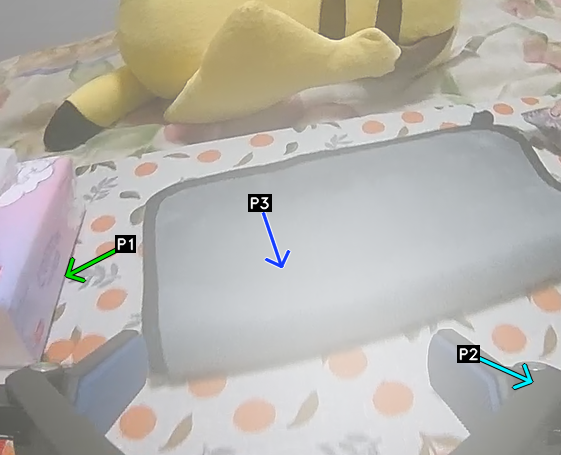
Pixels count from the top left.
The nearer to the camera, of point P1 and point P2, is point P2.
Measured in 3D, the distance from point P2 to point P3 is 22.4 centimetres.
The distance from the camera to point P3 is 31.1 centimetres.
